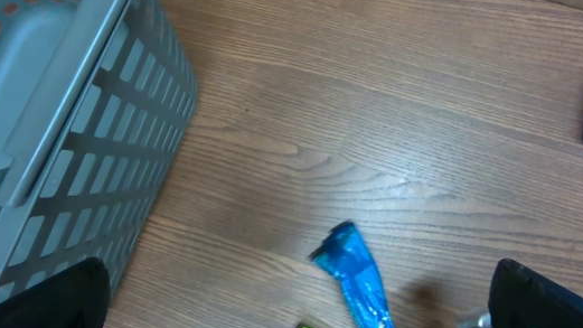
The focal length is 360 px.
Which one is more distant from the lens: point (22, 311) or point (304, 119)? point (304, 119)
What's the camera depth reading for point (382, 127)? In mm, please. 421 millimeters
Tell me how far into the scene point (124, 284) sits, measured from the camera. In mm, please. 416 millimeters
Range to point (491, 35)? In mm, please. 426 millimeters
